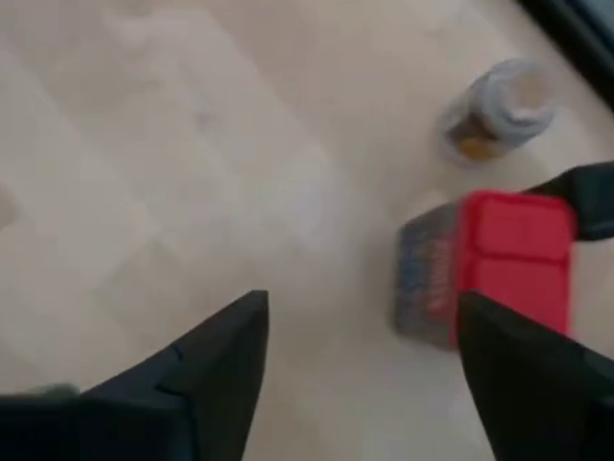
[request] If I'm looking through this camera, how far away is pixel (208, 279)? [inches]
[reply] 8.8 in
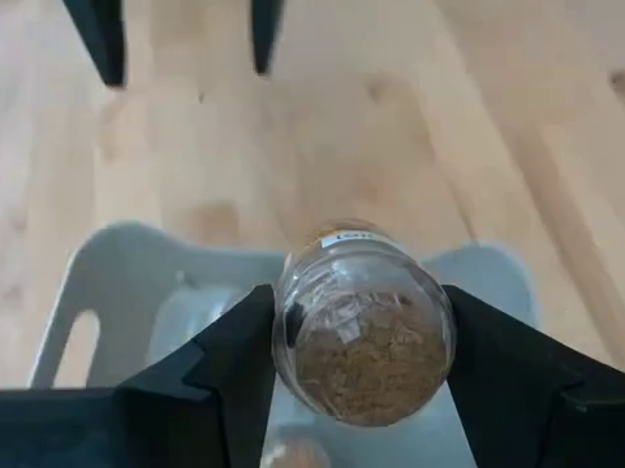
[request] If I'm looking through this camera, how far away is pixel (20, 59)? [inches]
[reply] 13.7 in
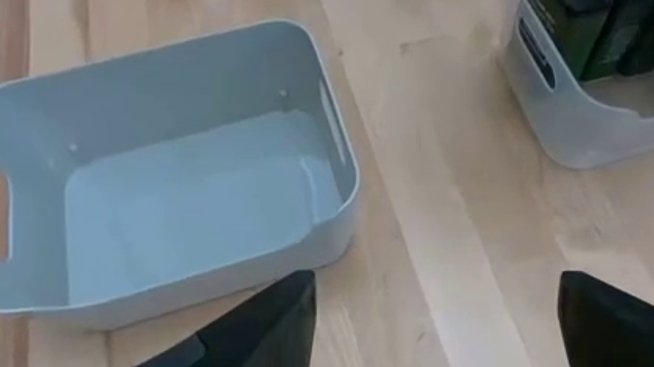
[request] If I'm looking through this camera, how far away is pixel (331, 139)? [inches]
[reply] 13.3 in
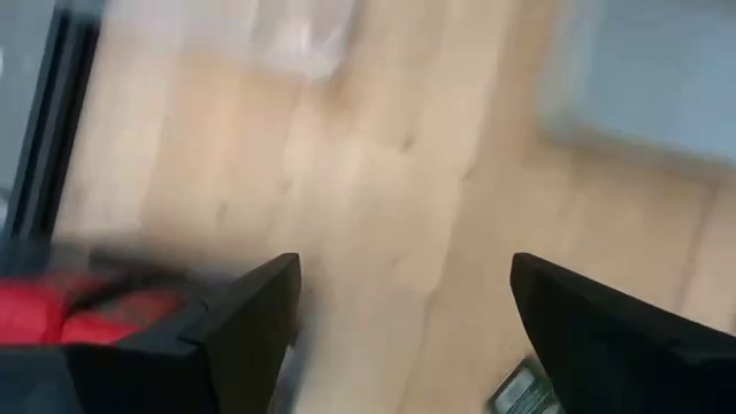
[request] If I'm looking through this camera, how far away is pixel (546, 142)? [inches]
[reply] 11.2 in
